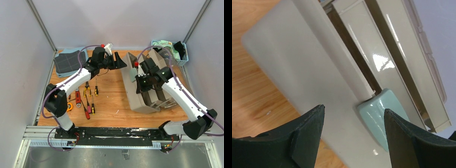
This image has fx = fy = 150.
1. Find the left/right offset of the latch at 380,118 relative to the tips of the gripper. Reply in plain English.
Measured left/right from the fingertips, the latch at 380,118 sits 3.6 cm right.
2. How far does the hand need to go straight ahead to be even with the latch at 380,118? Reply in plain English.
Along the tool axis, the latch at 380,118 sits beyond the tool tip by 1.9 cm.
